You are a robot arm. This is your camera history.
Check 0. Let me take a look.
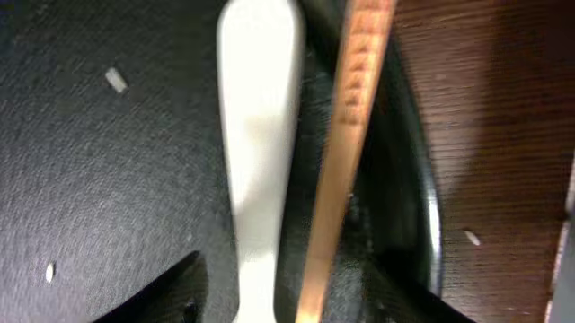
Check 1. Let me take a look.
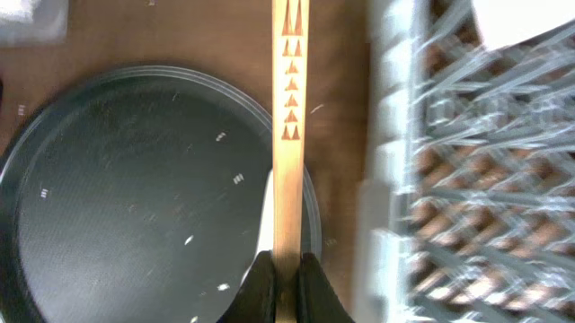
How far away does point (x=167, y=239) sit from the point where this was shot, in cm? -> 32.3 centimeters
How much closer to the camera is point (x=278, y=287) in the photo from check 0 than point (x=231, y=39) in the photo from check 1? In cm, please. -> 21.6 centimeters
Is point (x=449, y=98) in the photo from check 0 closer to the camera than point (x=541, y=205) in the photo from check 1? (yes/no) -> yes
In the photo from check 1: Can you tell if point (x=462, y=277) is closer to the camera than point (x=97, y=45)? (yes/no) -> yes
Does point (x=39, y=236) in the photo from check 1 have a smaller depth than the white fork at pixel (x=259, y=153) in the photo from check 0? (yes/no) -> no
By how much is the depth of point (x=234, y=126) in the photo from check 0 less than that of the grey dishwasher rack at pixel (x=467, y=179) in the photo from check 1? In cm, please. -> 20.8 centimeters
